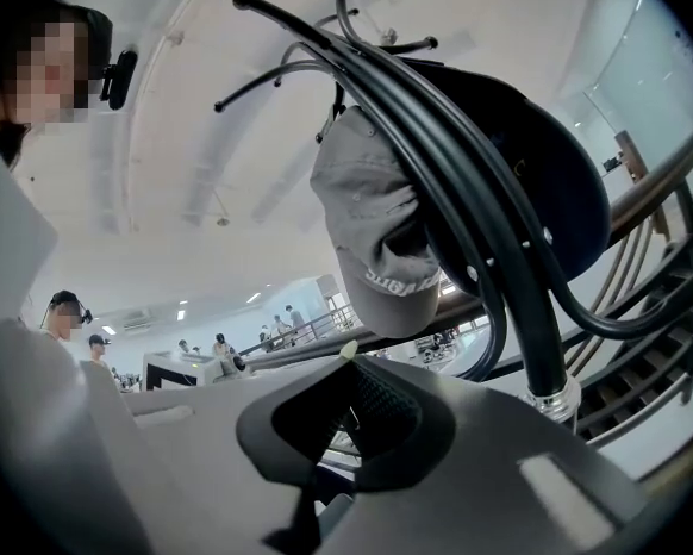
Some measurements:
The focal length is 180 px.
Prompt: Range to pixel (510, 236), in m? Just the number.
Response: 0.083

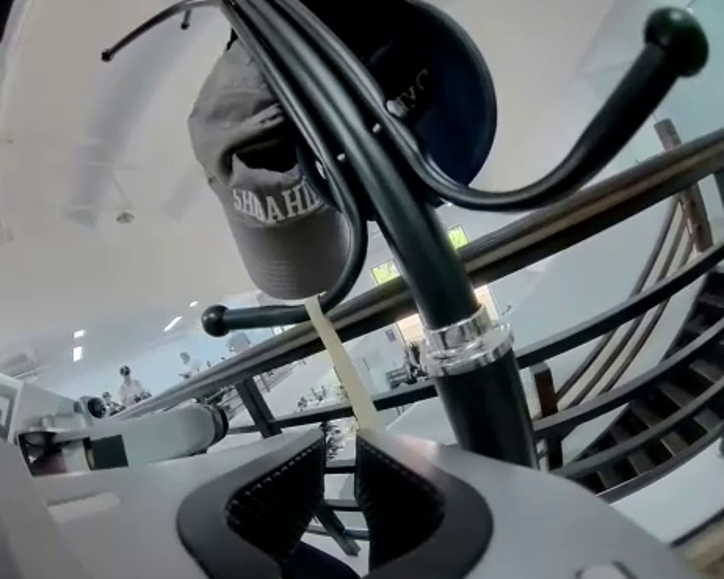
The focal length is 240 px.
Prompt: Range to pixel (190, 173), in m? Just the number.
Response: 2.699

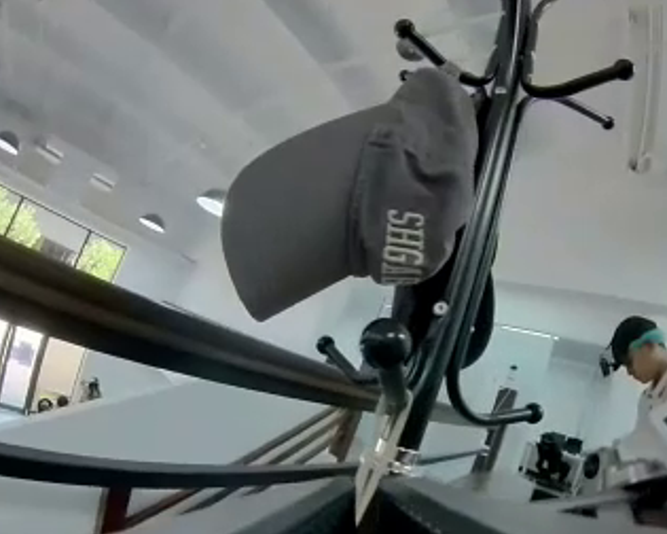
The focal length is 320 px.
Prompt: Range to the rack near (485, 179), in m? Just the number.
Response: 0.263

